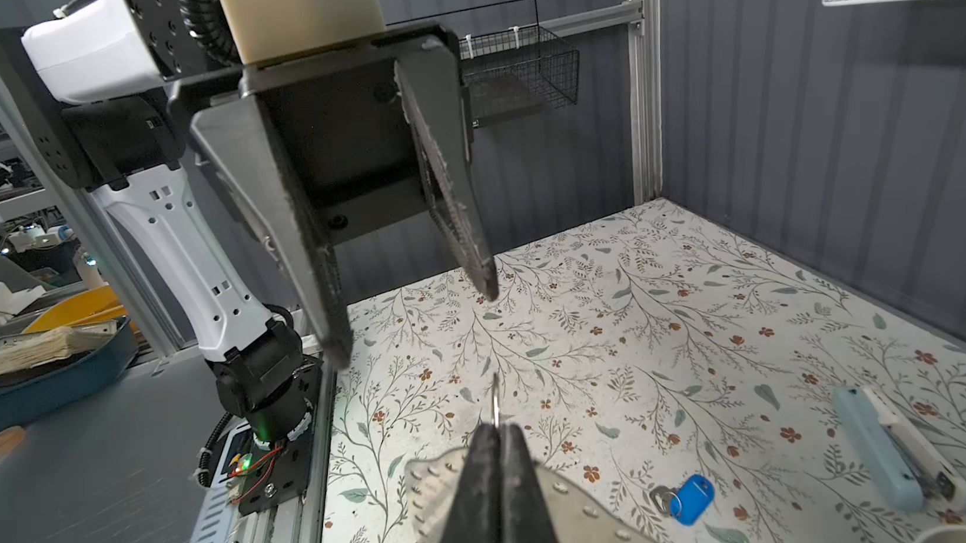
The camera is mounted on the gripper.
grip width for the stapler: 2.3 inches
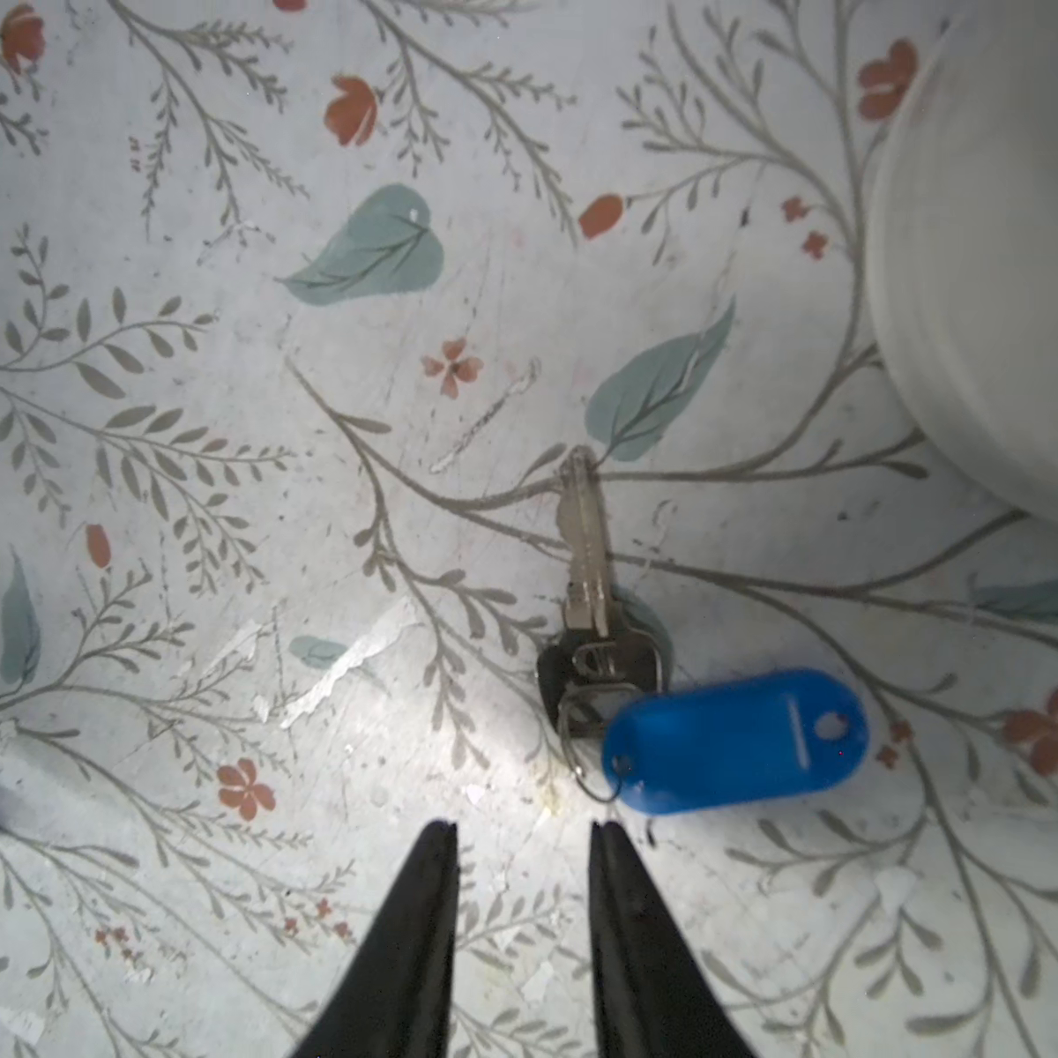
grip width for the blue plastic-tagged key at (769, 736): 0.8 inches
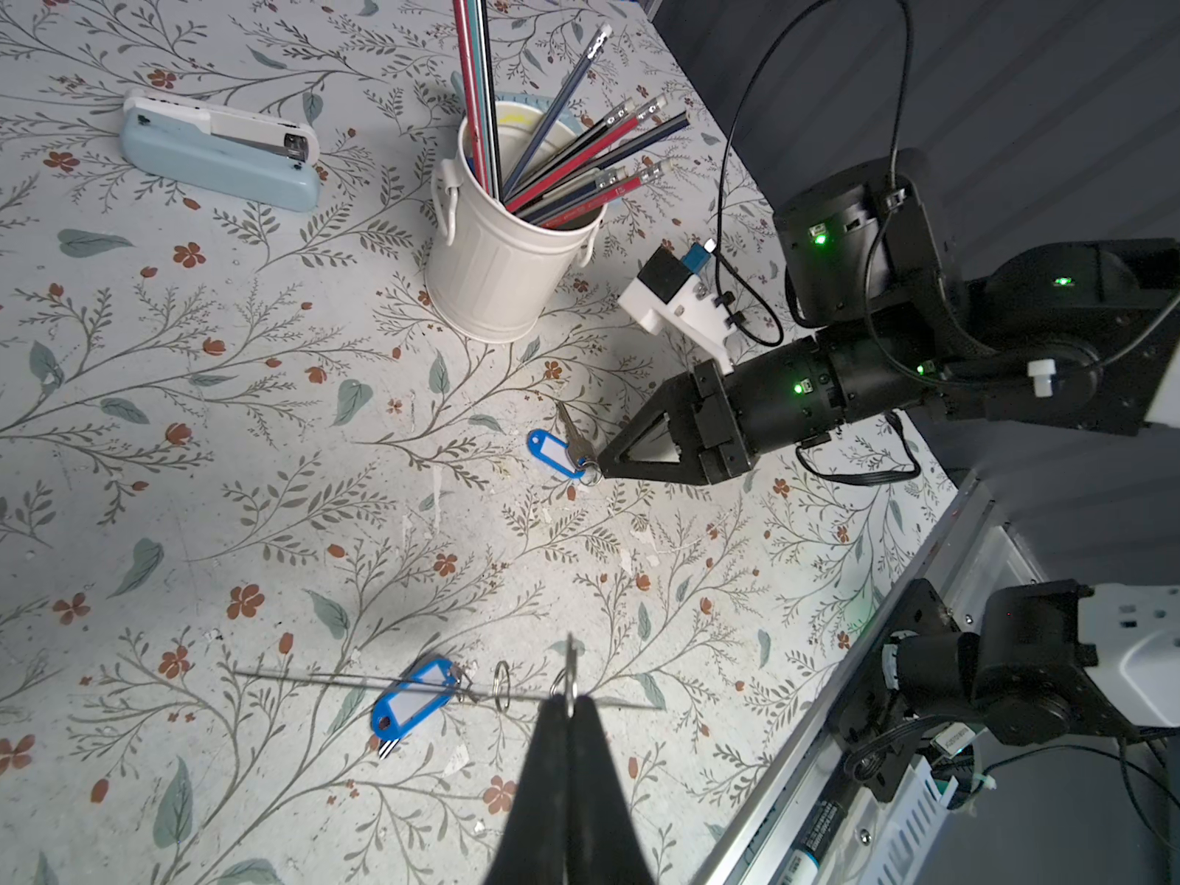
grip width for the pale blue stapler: 2.0 inches
